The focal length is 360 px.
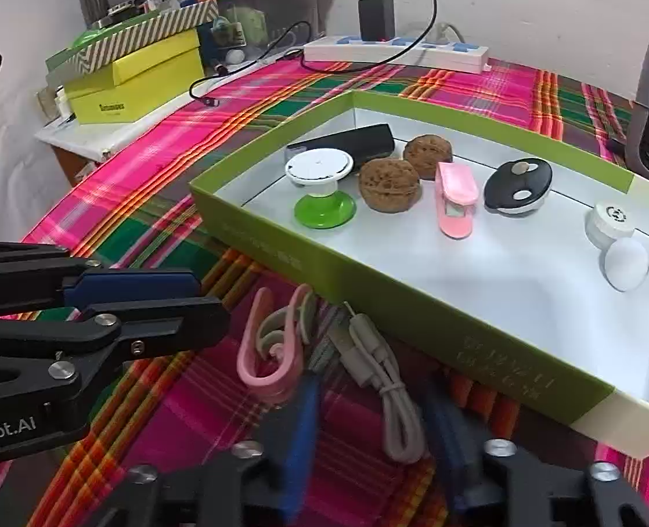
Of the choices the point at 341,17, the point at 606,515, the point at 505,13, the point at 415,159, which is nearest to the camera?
the point at 606,515

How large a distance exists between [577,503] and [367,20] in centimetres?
52.5

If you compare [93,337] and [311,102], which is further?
[311,102]

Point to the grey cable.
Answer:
[392,396]

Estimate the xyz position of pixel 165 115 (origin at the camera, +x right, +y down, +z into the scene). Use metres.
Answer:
(-0.208, -0.191, 0.400)

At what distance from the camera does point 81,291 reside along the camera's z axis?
0.113 meters

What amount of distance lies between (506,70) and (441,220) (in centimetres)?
36.7

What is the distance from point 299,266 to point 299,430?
0.077 m

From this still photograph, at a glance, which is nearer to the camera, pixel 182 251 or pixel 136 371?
pixel 136 371

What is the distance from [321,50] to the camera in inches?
17.60

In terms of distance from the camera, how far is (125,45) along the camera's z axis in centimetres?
35.3

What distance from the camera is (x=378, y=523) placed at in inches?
3.60

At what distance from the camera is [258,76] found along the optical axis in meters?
0.444

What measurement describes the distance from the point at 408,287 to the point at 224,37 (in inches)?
25.30

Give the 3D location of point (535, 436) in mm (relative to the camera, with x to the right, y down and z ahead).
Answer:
(74, 61, 100)

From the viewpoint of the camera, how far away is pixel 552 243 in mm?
158

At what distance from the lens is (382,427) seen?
0.115 m

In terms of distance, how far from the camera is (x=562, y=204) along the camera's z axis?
0.579 ft
